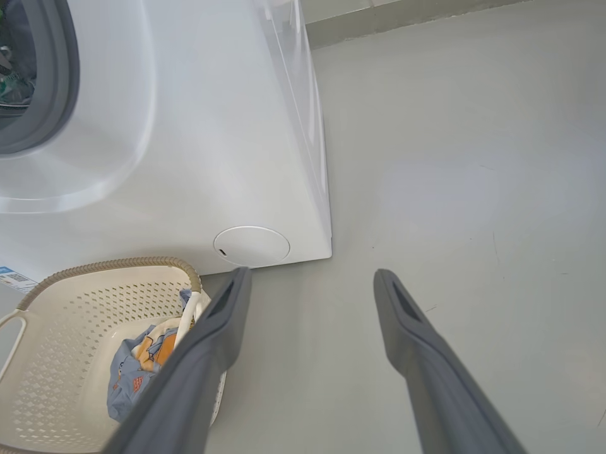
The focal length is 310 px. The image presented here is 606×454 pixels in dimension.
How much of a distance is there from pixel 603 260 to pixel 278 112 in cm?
44.4

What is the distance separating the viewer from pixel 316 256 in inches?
18.15

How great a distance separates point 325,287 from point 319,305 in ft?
0.092

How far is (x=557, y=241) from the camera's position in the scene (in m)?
0.409

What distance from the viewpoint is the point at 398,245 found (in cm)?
46.6

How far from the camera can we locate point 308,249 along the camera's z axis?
441mm

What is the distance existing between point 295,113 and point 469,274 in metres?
0.317

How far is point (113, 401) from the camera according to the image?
0.398m

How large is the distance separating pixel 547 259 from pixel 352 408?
0.317 metres

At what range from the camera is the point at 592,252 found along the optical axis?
0.389m

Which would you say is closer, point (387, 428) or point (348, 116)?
point (387, 428)

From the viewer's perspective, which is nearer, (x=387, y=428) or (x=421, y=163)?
(x=387, y=428)

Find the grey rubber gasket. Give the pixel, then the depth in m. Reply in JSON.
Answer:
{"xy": [57, 94], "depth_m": 0.259}

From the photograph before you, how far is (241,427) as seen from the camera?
14.89 inches

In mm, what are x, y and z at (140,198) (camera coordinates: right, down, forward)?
(-182, -32, 342)

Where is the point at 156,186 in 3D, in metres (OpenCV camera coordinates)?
(-0.156, -0.044, 0.328)

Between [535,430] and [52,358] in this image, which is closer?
[535,430]

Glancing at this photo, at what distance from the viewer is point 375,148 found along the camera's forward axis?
1.944ft
